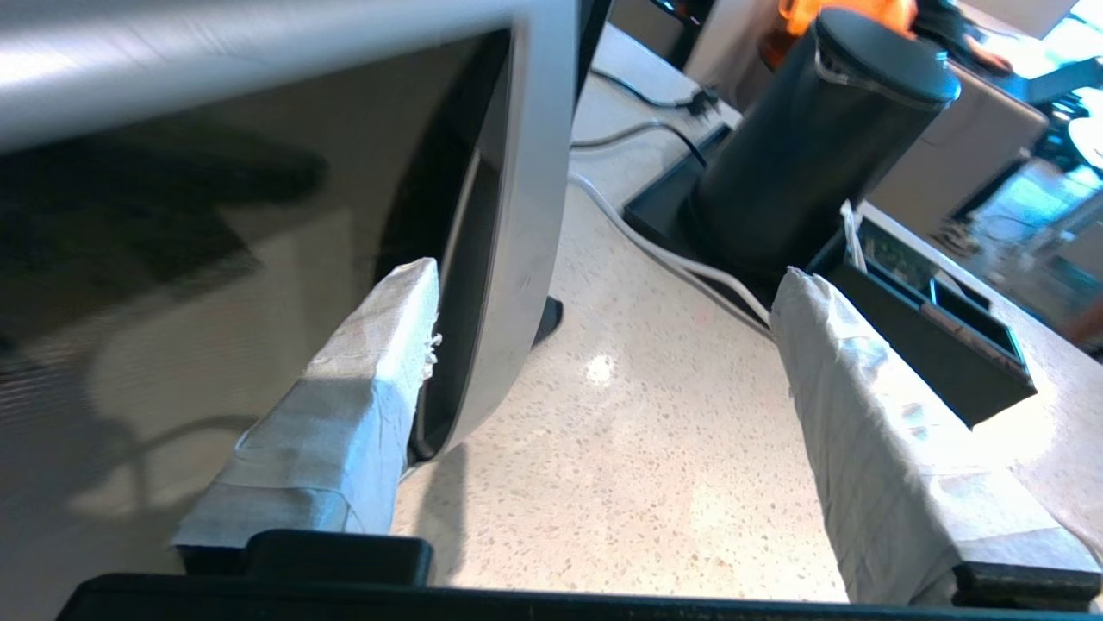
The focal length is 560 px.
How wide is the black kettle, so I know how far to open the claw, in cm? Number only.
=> 11.2
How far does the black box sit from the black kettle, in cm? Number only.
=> 18.3
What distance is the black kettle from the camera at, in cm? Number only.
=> 41.8
